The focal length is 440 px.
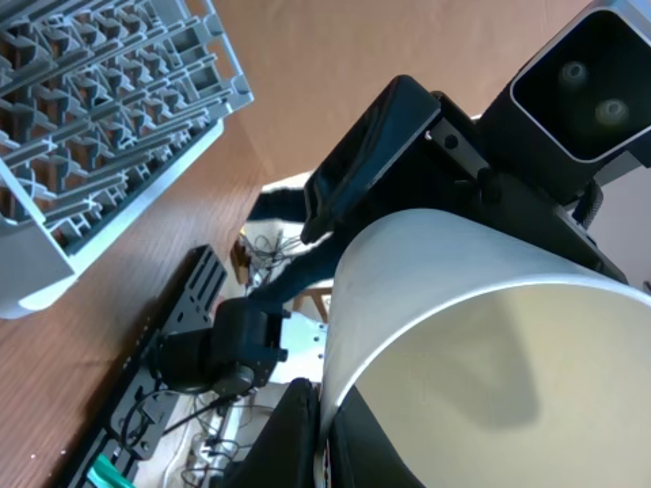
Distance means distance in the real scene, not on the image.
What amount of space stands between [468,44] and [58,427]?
2.652 feet

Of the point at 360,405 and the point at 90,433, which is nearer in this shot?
the point at 360,405

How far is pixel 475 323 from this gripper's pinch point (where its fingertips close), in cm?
6.2

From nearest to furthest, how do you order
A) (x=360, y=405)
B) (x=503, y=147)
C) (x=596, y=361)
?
1. (x=360, y=405)
2. (x=596, y=361)
3. (x=503, y=147)

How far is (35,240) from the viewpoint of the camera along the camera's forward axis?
1.012 feet

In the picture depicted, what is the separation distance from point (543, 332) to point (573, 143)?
79 millimetres

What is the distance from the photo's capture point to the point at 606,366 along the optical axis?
0.351 feet

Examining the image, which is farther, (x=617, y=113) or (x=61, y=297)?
(x=61, y=297)

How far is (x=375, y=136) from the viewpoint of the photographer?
148 millimetres

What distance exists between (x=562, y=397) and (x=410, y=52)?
77.8cm

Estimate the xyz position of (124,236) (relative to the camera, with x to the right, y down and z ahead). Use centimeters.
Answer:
(-23.5, -0.9, 50.8)

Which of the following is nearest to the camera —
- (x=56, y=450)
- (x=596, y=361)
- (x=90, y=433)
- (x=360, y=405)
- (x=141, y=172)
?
(x=360, y=405)

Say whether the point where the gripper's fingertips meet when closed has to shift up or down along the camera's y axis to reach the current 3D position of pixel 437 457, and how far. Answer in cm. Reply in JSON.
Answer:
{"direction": "down", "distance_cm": 2.9}

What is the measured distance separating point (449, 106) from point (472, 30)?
68.6 cm

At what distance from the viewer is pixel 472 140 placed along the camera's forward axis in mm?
182

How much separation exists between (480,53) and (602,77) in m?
0.719

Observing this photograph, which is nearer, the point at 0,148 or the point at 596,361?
the point at 596,361

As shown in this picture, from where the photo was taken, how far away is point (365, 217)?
196 millimetres

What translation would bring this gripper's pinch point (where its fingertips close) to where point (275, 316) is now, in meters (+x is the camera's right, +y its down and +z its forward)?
(-0.047, 0.039, 0.348)

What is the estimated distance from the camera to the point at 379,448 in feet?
0.206

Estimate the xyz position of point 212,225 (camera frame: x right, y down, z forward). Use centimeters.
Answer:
(-18.1, -2.9, 70.2)

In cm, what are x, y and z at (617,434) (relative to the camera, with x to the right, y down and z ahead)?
(6.9, 4.5, 10.4)

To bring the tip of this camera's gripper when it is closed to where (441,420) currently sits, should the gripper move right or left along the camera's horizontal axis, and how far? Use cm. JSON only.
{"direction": "right", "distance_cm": 3.8}

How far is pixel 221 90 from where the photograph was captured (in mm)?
704

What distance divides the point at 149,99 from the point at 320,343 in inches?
15.67

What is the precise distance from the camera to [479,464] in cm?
12.5

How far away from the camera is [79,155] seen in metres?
0.464
